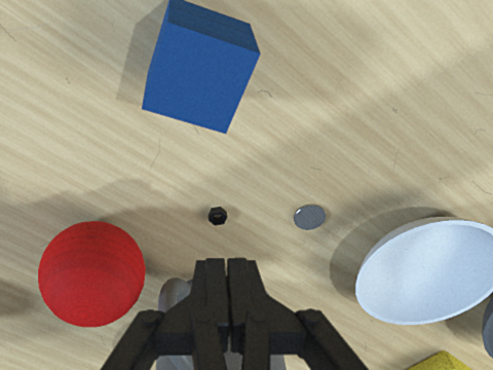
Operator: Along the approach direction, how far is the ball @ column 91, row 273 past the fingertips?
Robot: 5.0 cm
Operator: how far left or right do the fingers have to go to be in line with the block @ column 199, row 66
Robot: Left by 0.8 cm
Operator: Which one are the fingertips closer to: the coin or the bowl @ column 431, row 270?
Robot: The coin
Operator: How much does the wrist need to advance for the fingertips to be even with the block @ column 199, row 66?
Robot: 6.2 cm
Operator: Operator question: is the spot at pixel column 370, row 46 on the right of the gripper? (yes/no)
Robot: Yes
